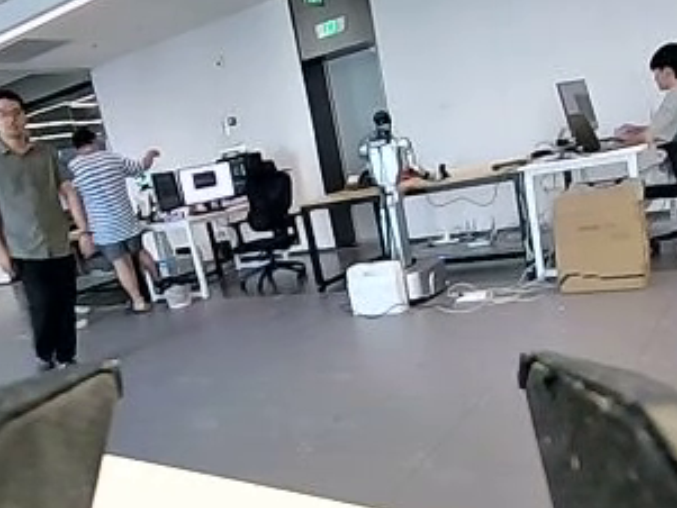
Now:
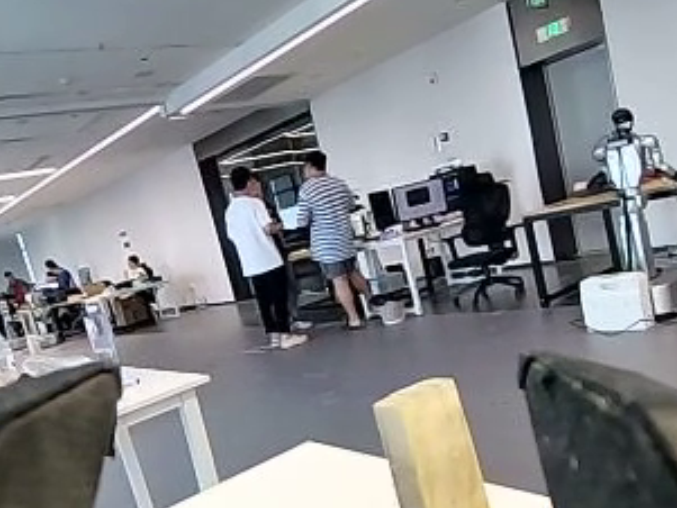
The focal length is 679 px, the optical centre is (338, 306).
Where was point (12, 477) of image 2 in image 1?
on the gripper
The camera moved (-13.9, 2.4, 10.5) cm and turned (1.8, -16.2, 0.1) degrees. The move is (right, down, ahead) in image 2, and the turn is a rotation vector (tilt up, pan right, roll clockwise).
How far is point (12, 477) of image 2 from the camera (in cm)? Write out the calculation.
Same point in image 1: it moves with the camera, so can't triangulate
Estimated depth ≈ 7.0 cm
